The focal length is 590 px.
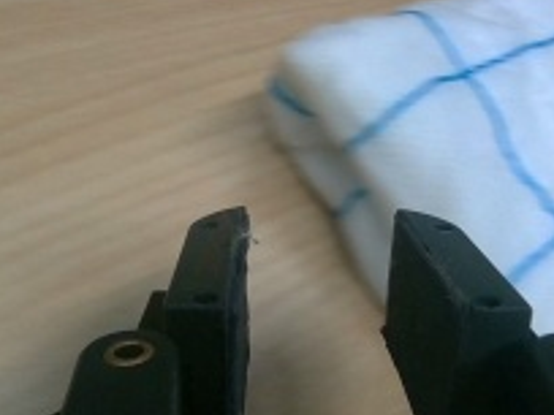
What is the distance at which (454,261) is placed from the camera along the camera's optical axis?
3.25 inches

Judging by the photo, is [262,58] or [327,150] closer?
[327,150]

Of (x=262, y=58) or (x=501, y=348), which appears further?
(x=262, y=58)

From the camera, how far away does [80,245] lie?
12.5 centimetres

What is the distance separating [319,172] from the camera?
147 millimetres

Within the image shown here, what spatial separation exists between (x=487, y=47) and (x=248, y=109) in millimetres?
64

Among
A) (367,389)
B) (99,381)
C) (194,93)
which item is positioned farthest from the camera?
(194,93)

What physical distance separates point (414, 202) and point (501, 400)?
6.3 cm

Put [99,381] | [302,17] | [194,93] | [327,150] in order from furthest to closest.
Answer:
[302,17]
[194,93]
[327,150]
[99,381]

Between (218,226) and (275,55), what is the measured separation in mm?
105

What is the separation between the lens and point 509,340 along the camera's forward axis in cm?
7.2

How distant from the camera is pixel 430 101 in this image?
0.137 metres

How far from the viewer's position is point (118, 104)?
15.4 centimetres

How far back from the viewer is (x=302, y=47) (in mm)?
135

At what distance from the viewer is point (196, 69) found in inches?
6.69

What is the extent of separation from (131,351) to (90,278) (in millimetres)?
56

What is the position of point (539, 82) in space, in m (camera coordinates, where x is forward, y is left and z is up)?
(0.160, -0.070, 0.033)

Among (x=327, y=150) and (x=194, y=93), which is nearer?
(x=327, y=150)

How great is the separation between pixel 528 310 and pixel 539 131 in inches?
3.63

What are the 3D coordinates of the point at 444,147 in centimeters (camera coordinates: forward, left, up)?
(13.3, -3.7, 1.3)

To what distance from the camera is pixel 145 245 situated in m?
0.129

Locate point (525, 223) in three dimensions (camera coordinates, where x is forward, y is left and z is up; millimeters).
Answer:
(134, -56, -4)

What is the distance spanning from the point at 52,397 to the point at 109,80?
0.289 feet
